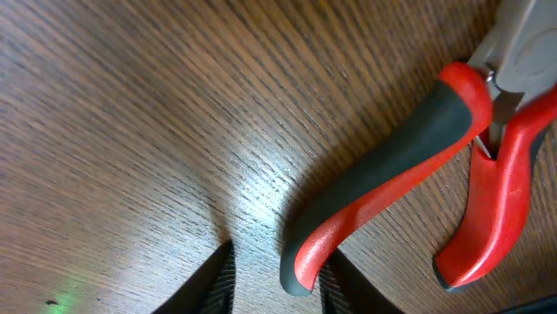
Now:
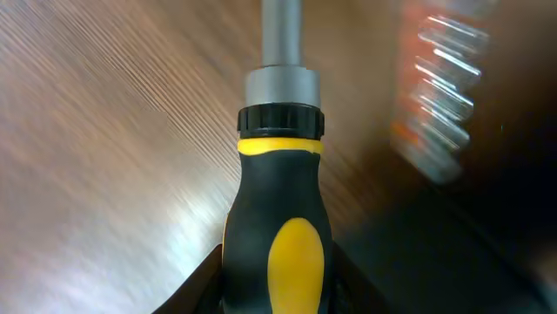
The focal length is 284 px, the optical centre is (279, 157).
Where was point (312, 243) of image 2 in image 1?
moved
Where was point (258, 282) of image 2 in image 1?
moved
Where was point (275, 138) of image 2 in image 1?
out of view
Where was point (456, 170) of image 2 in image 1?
out of view
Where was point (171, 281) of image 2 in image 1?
out of view
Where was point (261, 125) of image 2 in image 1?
moved
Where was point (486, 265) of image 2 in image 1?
out of view
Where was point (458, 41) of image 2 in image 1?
out of view
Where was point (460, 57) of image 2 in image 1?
out of view
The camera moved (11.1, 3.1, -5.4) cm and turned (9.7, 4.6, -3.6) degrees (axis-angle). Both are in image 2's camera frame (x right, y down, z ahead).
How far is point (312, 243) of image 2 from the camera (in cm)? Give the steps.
Match in image 1: it moved, so can't triangulate
Depth ≈ 7.4 cm
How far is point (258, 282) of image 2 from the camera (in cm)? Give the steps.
Match in image 1: it moved, so can't triangulate
Depth ≈ 7.2 cm
